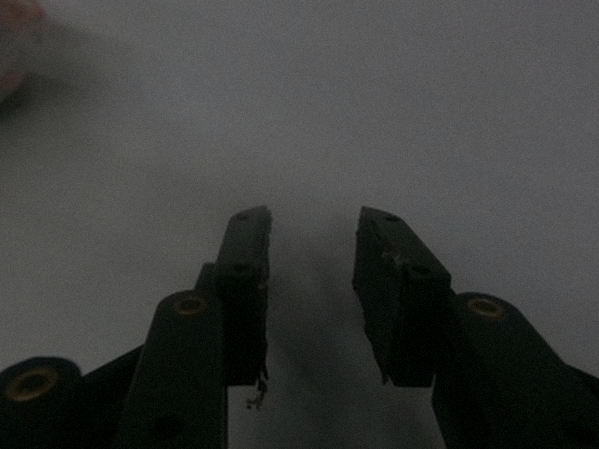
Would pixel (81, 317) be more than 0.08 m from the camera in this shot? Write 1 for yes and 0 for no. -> 1
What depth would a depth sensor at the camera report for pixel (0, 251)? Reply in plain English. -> Close to 0.123 m.
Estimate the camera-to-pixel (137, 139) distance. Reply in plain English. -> The camera is 0.146 m from pixel (137, 139).
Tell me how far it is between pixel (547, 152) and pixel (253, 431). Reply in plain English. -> Around 0.133 m.
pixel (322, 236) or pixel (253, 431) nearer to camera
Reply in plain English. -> pixel (253, 431)
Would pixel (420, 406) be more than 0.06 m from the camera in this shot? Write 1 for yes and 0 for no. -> 1
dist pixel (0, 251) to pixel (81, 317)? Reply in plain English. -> 0.038 m or so.
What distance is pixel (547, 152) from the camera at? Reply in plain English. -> The camera is 0.147 m from pixel (547, 152).
